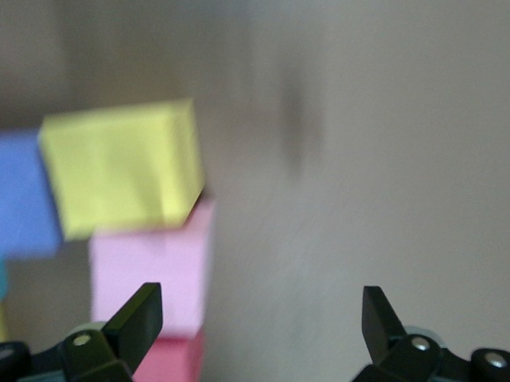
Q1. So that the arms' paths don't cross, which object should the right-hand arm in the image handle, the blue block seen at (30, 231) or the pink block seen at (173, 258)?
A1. the pink block

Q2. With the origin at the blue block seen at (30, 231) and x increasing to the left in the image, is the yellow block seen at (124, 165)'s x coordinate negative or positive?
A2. negative

